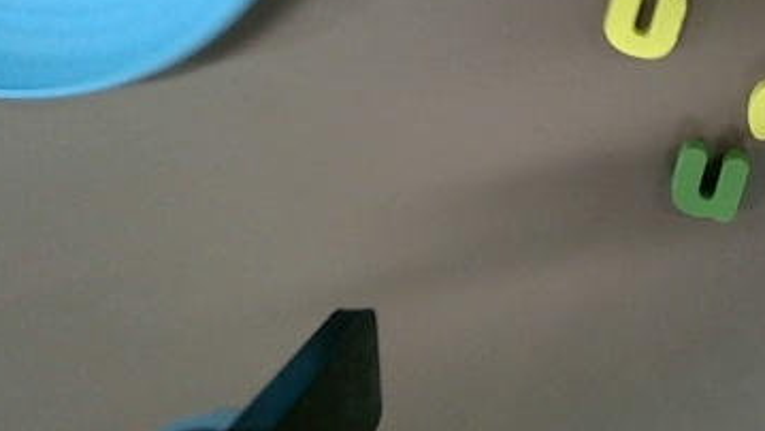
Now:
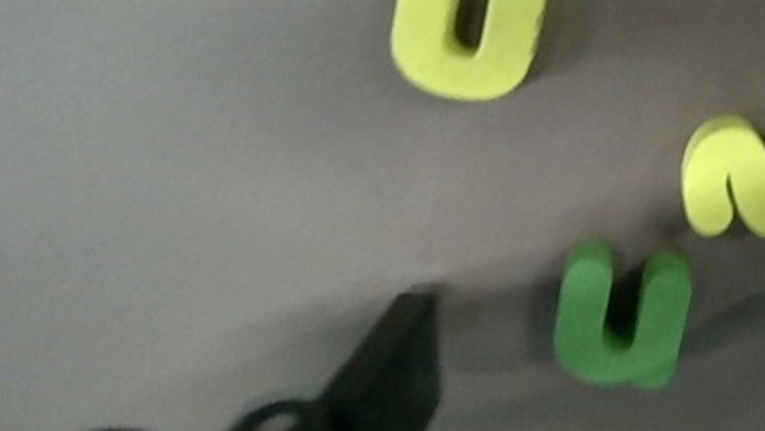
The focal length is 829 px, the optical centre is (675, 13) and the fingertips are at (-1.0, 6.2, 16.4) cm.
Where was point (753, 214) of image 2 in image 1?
out of view
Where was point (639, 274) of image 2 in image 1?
[721, 159]
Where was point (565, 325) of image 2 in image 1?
[677, 182]
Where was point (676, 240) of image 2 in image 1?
[743, 142]
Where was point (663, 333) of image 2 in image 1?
[731, 192]
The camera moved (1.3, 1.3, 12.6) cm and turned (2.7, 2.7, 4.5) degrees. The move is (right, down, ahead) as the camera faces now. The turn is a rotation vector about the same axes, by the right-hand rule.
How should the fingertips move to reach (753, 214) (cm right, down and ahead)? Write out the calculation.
In image 1: out of view, so can't triangulate
Depth ≈ 14.6 cm
Right of the camera = (x - centre x) · depth / focal length = (753 - 675) · 14.6 / 829 = 1.4 cm
Down from the camera = (y - centre y) · depth / focal length = (214 - 13) · 14.6 / 829 = 3.5 cm
Offset = (right, down, depth) - fingertips = (1.4, 3.5, 14.6) - (-1.0, 6.2, 16.4) = (2.4, -2.7, -1.8) cm
If I closed now, would that point be between the fingertips? no
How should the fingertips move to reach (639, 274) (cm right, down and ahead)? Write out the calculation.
In image 1: (721, 159)
Lens distortion: small
Without the rotation = (721, 159) rotated by (-2.7, -2.7, -4.5) degrees = (695, 197)
Parallax in y = 197 - 274 = -77 px
Pixels from centre = 197 - 13 = 184 px
Depth = (focal length · move down - pixels from centre · move ahead) / parallax = (829 · 1.3 - 184 · 12.6) / (-77) = (1077.7 - 2318.4) / (-77) = -1240.7 / (-77) = 16.1 cm
Right of the camera = (x - centre x) · depth / focal length = (639 - 675) · 16.1 / 829 = -0.7 cm
Down from the camera = (y - centre y) · depth / focal length = (274 - 13) · 16.1 / 829 = 5.1 cm
Offset = (right, down, depth) - fingertips = (-0.7, 5.1, 16.1) - (-1.0, 6.2, 16.4) = (0.3, -1.1, -0.3) cm
If I closed now, would that point be between the fingertips? maybe
